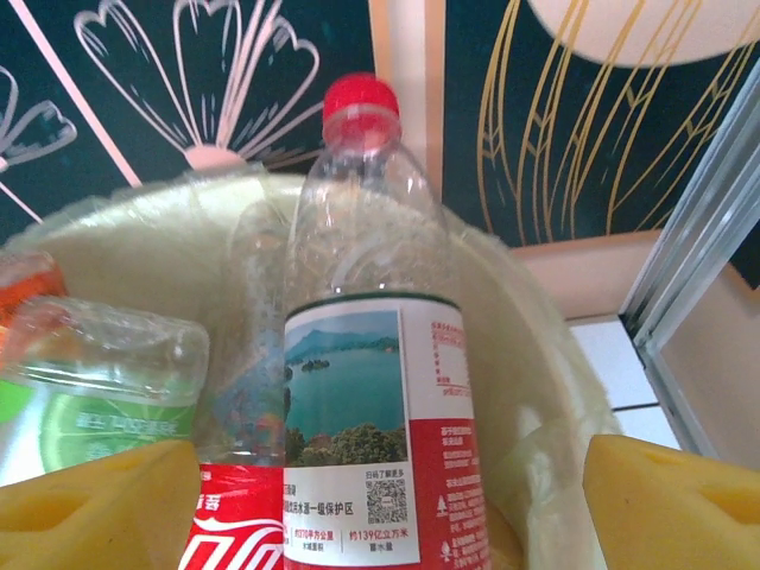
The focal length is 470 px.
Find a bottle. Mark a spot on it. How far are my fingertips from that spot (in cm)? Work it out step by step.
Where the fingertips would meet: at (390, 463), depth ≈ 9.3 cm
Bottle: at (384, 489), depth ≈ 12.2 cm
Forward = object depth − fingertip depth = 12.2 − 9.3 = 2.9 cm
Right of the fingertips ≈ -0.1 cm
Down from the fingertips ≈ 1.8 cm
Total distance = √(forward² + right² + down²) = √(2.9² + (-0.1)² + 1.8²) = 3.4 cm
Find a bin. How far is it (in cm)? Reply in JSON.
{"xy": [144, 248], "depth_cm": 23.5}
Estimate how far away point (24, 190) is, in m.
0.322
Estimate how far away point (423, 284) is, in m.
0.148
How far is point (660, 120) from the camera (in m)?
0.337
